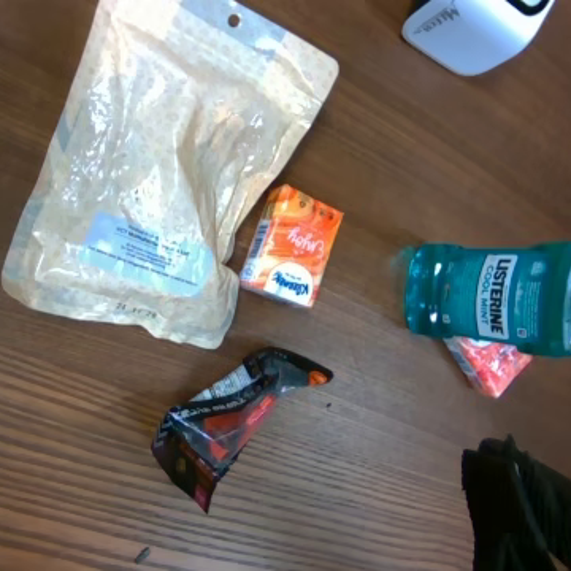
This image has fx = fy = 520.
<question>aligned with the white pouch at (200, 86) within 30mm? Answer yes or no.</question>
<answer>No.</answer>
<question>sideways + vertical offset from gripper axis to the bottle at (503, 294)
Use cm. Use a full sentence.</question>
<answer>Aligning the claw with the bottle at (503, 294) in gripper coordinates takes 20cm to the right and 8cm down.</answer>
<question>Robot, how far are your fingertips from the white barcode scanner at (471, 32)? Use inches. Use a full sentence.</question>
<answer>The Euclidean distance from the gripper fingertips to the white barcode scanner at (471, 32) is 16in.</answer>
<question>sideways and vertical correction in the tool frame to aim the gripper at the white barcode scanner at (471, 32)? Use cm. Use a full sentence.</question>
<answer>To center the white barcode scanner at (471, 32) on the tool axis, the gripper moves 20cm to the right and 7cm up.</answer>
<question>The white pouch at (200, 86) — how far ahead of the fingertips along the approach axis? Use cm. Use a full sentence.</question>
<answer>Along the gripper's pointing direction, the white pouch at (200, 86) lies ahead of the fingertips by 27cm.</answer>
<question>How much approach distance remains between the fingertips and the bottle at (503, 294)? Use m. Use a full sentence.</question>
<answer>Along the gripper's pointing direction, the bottle at (503, 294) lies ahead of the fingertips by 0.24m.</answer>
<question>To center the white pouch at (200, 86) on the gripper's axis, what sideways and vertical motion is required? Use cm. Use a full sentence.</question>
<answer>In gripper coordinates, pointing the fingers straight at the white pouch at (200, 86) calls for a shift of 1cm to the left and 4cm up.</answer>
